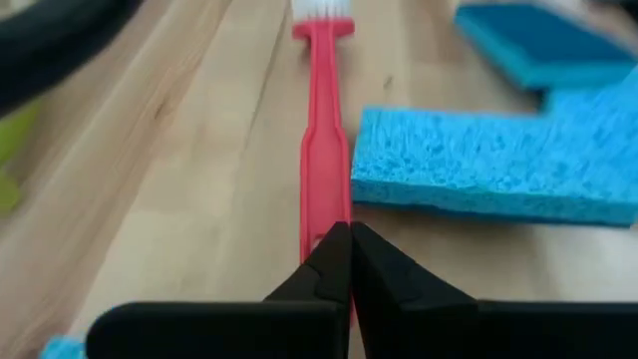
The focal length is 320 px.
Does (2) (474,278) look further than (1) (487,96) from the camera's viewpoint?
No

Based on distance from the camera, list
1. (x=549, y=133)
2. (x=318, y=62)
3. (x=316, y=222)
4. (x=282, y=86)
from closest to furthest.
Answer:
(x=316, y=222) < (x=549, y=133) < (x=318, y=62) < (x=282, y=86)

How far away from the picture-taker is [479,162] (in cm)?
13.5

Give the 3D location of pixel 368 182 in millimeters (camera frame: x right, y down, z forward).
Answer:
(19, 0, 133)

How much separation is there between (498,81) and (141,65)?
9.26 inches

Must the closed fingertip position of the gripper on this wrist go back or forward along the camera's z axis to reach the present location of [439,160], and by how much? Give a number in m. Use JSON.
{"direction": "forward", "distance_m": 0.027}

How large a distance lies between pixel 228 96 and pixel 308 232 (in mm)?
114

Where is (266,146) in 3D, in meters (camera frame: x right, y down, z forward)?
(-0.029, -0.020, 0.173)

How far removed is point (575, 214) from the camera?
0.13 metres

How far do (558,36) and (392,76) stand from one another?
0.343 feet

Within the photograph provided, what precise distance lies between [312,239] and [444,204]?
0.185ft

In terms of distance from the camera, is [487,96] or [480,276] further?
[487,96]

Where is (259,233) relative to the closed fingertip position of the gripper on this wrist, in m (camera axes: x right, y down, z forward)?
(-0.037, 0.004, 0.034)

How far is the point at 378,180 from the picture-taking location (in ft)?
0.43

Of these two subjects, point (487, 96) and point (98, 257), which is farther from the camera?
point (487, 96)

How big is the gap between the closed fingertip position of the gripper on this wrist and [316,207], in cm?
2.4

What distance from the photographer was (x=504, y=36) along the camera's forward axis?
0.20 metres

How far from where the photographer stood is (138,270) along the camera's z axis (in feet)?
0.43

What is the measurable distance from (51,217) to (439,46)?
0.25 m

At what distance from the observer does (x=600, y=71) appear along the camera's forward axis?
0.18 m

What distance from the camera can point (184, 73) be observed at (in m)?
0.20

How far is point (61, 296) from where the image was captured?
0.12 metres

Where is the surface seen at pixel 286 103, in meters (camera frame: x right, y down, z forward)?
(-0.021, -0.047, 0.192)

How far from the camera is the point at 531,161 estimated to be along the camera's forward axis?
0.14m

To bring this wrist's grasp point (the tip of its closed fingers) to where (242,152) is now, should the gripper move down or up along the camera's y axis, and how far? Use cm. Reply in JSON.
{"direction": "up", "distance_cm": 3.5}

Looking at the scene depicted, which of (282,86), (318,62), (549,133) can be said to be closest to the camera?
(549,133)
